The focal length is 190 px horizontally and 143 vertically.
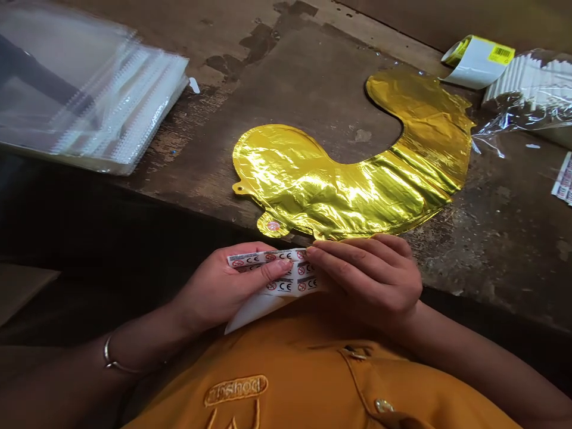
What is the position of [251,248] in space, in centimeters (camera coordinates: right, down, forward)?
(-3.3, 4.4, 18.3)

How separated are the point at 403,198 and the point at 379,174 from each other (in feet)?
0.184

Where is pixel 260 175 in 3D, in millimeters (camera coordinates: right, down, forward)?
(-32, -64, 236)

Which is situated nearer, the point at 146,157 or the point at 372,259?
the point at 372,259

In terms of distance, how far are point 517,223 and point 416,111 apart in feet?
0.976

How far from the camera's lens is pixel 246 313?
18.0cm

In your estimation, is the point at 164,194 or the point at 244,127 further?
the point at 244,127

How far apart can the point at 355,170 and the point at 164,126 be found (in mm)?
261

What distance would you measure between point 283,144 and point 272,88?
0.415 feet

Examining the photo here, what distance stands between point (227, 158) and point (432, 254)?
332mm

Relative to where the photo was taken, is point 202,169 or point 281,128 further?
point 281,128

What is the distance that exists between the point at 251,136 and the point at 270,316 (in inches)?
11.42

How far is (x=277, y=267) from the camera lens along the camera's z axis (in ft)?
0.559

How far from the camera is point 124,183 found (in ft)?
0.700

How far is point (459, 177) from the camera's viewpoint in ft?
0.976

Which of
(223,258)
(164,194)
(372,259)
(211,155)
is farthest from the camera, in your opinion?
(211,155)

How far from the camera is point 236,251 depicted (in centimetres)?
18.0

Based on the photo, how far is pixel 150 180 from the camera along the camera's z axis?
218 mm

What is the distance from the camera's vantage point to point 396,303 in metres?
0.131

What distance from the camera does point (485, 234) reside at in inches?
11.60

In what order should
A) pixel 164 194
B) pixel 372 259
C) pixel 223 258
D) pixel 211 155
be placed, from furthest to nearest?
pixel 211 155 > pixel 164 194 > pixel 223 258 > pixel 372 259

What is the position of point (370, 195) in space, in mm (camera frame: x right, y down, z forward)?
(117, -34, 262)

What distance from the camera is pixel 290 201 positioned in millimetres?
235
